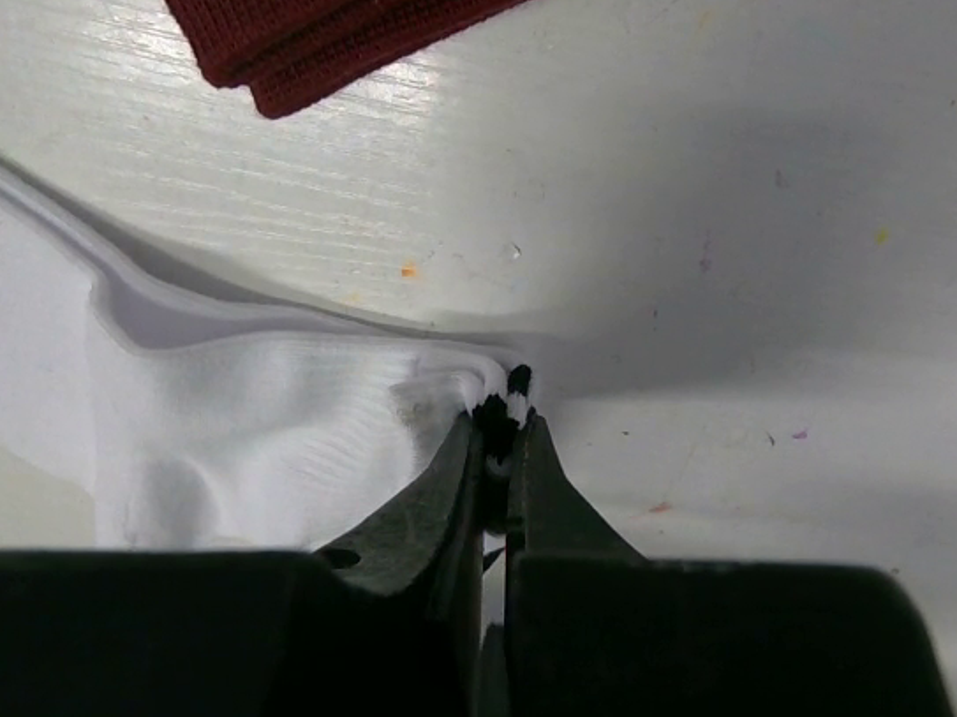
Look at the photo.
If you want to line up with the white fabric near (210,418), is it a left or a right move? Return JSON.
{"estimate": "left"}
